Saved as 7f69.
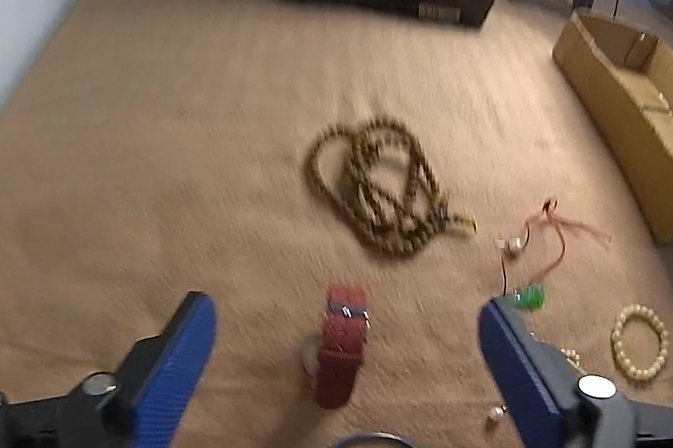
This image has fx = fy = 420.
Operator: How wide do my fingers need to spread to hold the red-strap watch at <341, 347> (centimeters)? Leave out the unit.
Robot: 2.0
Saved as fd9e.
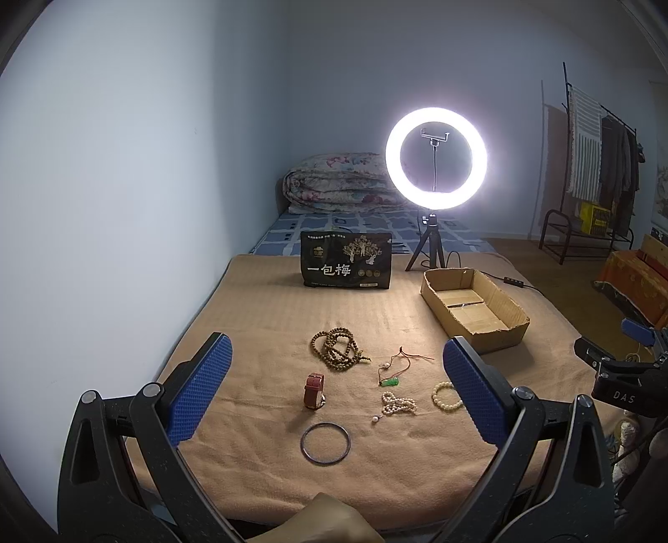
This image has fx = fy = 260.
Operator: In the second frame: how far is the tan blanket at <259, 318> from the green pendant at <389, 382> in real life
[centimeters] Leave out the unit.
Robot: 31.7
